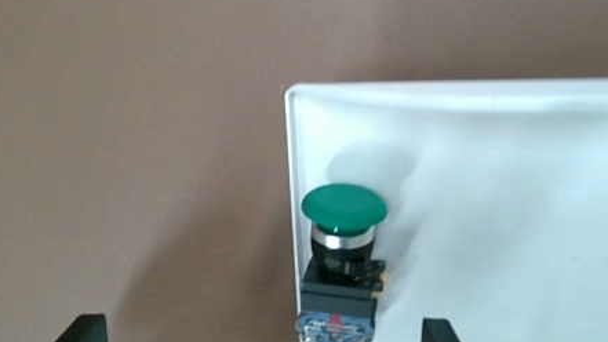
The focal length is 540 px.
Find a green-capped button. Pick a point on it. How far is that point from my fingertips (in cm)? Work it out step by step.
Where the fingertips would meet: at (269, 331), depth ≈ 16.4 cm
Green-capped button: at (345, 210), depth ≈ 23.5 cm
Ahead = object depth − fingertip depth = 23.5 − 16.4 = 7.1 cm
Right of the fingertips ≈ 2.9 cm
Down from the fingertips ≈ -2.8 cm
Distance = √(ahead² + right² + down²) = √(7.1² + 2.9² + (-2.8)²) = 8.2 cm
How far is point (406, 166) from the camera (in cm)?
24.4
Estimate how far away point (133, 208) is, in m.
0.37
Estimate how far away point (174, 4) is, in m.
0.33
